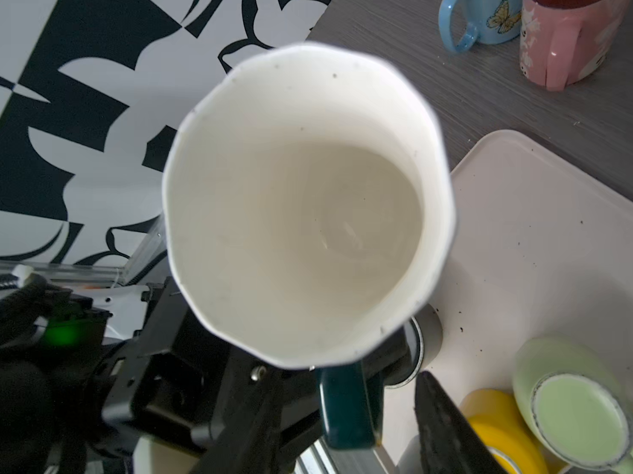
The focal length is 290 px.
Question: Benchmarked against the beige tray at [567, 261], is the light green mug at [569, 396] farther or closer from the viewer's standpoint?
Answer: Closer

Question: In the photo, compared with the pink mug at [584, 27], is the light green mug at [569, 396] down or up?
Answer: Down

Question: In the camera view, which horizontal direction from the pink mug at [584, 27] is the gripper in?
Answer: Left

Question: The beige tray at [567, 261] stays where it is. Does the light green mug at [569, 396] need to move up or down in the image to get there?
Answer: Up

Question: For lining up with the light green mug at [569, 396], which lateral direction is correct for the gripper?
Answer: Right

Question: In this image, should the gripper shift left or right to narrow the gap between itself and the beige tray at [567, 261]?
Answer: Right

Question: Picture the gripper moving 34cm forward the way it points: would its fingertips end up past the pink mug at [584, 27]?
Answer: Yes

